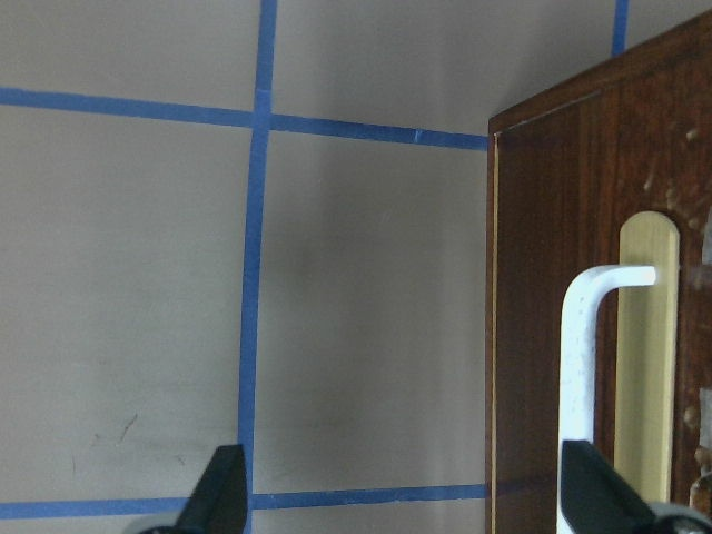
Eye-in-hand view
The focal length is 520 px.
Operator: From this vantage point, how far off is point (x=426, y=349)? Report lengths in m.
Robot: 0.348
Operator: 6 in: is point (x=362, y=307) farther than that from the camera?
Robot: yes
